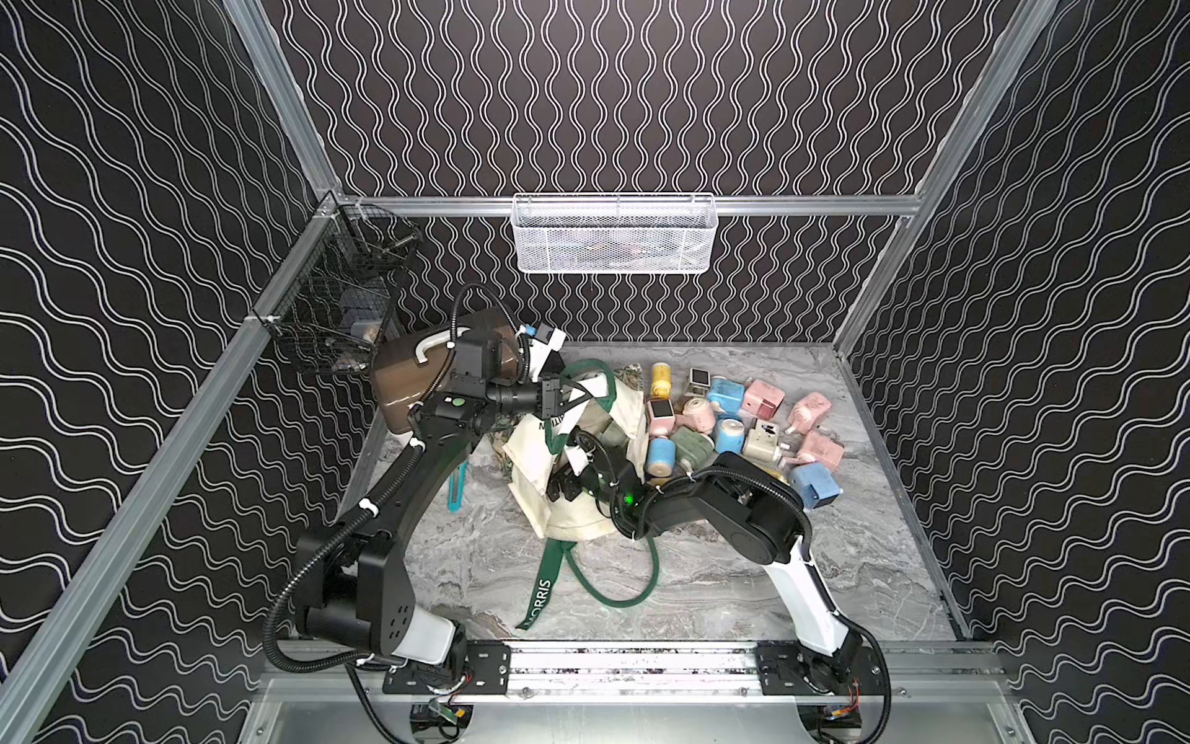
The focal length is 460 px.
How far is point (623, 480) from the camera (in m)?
0.769
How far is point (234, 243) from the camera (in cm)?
69.4
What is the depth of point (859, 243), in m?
1.032
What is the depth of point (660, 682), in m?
0.755
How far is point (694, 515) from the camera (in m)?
0.650
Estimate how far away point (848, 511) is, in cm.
93.6
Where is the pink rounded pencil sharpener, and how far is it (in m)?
(806, 413), 1.005 m
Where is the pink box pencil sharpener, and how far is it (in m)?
(761, 398), 1.055 m
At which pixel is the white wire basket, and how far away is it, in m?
(626, 229), 0.610 m
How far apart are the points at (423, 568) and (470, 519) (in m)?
0.118
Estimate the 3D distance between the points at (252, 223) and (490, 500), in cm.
62.8
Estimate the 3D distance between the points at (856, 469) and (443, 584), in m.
0.874
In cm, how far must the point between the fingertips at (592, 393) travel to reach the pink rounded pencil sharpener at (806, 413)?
52.5
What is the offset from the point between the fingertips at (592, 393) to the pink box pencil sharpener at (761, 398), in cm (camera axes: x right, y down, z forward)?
38.1, 1.1, 29.5
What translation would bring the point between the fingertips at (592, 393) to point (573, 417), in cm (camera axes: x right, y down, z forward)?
-3.1, 3.9, -1.1
